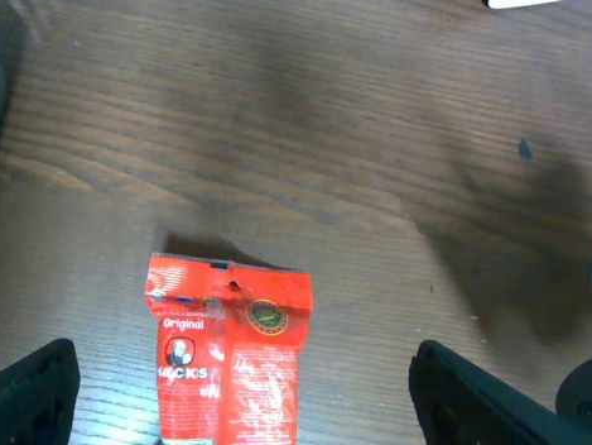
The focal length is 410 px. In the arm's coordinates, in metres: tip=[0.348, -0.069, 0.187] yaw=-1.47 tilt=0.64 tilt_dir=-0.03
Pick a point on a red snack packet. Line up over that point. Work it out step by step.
Red snack packet: pixel (231, 307)
Going straight down, the gripper lands at: (214, 319)
Offset right in the picture ≈ 0.011 m
Offset up in the picture ≈ 0.007 m
Picture right, in the arm's axes = (cos(yaw), sin(yaw)) = (cos(-1.47), sin(-1.47)) = (0.101, -0.995)
Picture up, in the arm's axes = (-sin(yaw), cos(yaw)) = (0.995, 0.101)
Move = offset right × picture right + offset up × picture up = 0.011 × (0.101, -0.995) + 0.007 × (0.995, 0.101) = (0.008, -0.010) m
Target = tip + move = (0.348, -0.069) + (0.008, -0.010) = (0.356, -0.079) m
Distance to move = √(0.008² + (-0.010)²) = 0.013 m
Lined up to begin with (within 0.02 m)? 0.013 < 0.02, so yes
